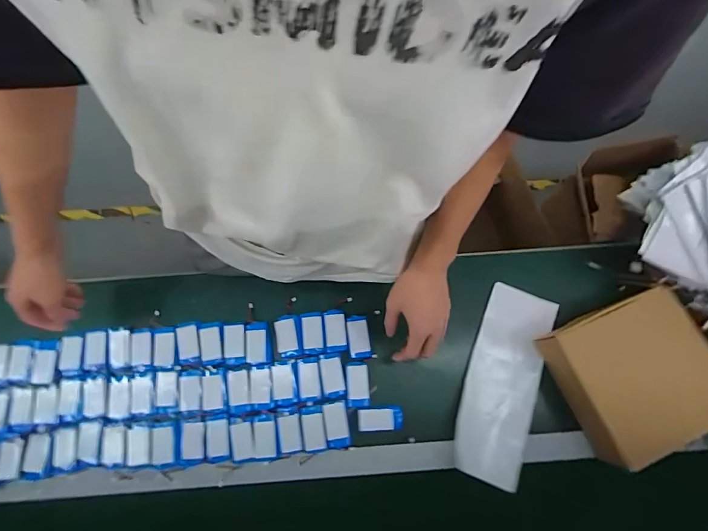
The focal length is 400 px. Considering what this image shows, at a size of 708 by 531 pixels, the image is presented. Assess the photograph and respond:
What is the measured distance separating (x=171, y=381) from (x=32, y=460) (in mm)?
225

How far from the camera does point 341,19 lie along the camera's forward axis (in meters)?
0.19

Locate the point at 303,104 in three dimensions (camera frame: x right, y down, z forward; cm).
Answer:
(-3.0, -9.4, 23.3)

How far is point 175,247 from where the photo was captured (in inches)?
51.58

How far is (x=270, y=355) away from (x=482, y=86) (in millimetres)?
507

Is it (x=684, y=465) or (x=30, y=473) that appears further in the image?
(x=684, y=465)

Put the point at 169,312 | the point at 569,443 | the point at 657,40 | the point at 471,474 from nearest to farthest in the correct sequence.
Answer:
the point at 657,40 → the point at 471,474 → the point at 169,312 → the point at 569,443

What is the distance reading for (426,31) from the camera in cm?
20.2

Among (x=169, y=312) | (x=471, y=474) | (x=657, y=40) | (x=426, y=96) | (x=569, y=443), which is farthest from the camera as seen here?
(x=569, y=443)

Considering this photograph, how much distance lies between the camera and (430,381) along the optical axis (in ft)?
2.13

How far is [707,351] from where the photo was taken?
596 mm

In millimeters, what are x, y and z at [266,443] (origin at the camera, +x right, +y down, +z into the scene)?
(-132, 266, 593)

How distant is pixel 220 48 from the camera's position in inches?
7.89

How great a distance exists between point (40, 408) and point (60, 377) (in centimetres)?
5.1

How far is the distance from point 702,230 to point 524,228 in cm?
43.3

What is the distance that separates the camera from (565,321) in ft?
2.18

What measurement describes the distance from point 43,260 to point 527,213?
1.01 metres

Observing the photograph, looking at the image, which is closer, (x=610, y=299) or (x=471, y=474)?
(x=471, y=474)

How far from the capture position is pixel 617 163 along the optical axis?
112.5 cm

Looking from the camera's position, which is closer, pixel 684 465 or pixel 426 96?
pixel 426 96

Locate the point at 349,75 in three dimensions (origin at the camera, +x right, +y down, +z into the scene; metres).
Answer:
(-0.003, -0.104, 0.219)

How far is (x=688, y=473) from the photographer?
0.65 metres

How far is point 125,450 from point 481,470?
1.719 ft
